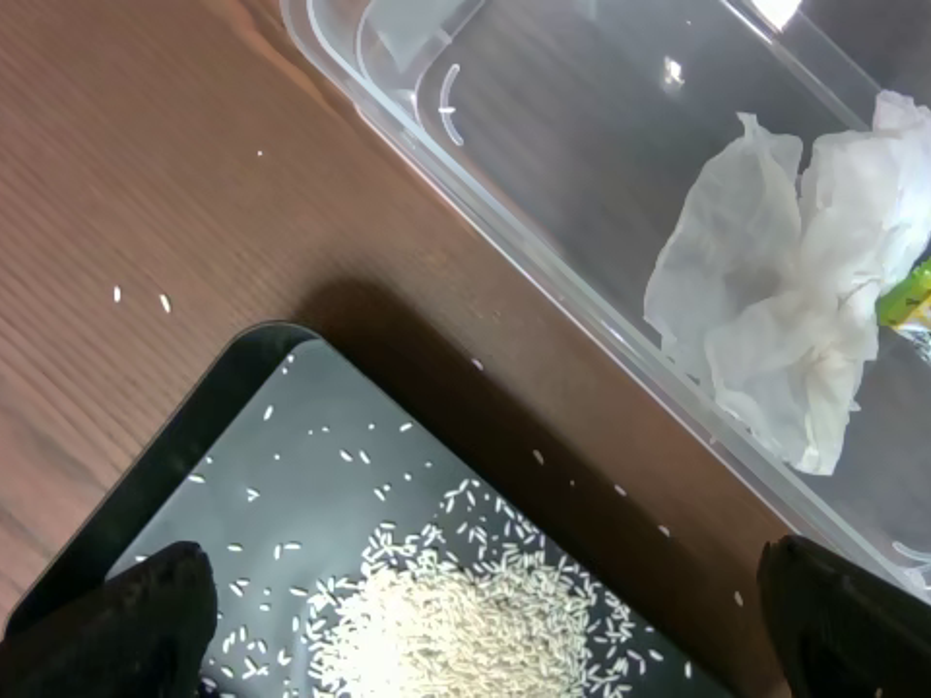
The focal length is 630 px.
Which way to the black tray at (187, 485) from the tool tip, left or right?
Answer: left
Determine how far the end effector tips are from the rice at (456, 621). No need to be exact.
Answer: 20cm
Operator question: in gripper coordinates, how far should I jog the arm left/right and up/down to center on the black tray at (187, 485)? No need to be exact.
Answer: 13cm left, 10cm down
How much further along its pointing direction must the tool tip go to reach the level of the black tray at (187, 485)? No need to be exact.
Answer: 15cm
